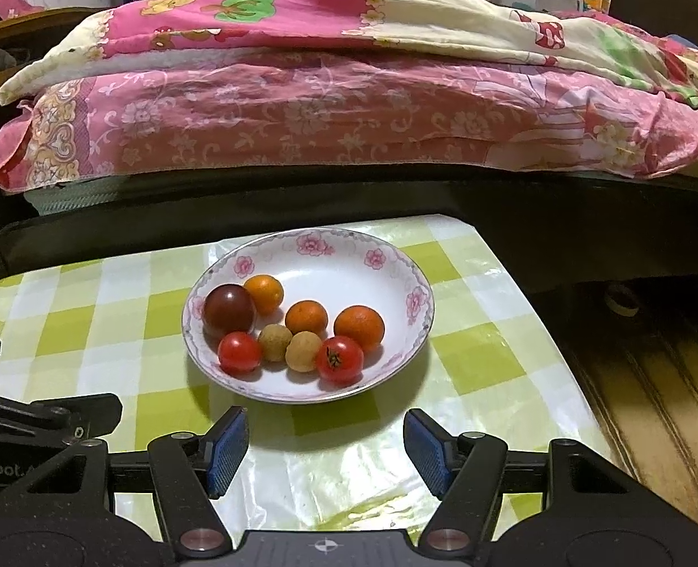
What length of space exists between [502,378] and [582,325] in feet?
1.786

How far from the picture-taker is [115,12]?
40.4 centimetres

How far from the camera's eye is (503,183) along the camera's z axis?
420mm

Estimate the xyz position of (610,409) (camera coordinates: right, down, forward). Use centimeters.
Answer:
(42.5, 19.4, 55.6)

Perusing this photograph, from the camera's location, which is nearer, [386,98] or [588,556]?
[588,556]

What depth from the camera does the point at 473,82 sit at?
0.377 m

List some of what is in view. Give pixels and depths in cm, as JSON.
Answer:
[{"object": "plate", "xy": [416, 301], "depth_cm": 30.5}, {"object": "red tomato", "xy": [239, 352], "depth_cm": 26.1}, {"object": "bed", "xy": [326, 104], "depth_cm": 36.7}]

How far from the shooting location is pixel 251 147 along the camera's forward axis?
0.377m

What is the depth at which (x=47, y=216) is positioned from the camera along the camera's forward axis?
37.8 cm

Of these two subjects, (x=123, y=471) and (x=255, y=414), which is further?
(x=255, y=414)

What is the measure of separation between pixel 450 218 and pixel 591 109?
21.7 centimetres

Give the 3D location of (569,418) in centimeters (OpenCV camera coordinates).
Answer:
(15.1, 8.8, 24.4)

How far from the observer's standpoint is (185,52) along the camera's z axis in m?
0.360

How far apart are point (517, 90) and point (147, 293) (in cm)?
42.0

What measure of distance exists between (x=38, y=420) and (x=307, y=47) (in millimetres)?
388

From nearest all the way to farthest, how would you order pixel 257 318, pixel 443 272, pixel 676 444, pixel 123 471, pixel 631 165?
pixel 123 471 < pixel 257 318 < pixel 443 272 < pixel 631 165 < pixel 676 444

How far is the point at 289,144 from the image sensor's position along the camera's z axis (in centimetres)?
38.3

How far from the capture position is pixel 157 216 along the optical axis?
388 millimetres
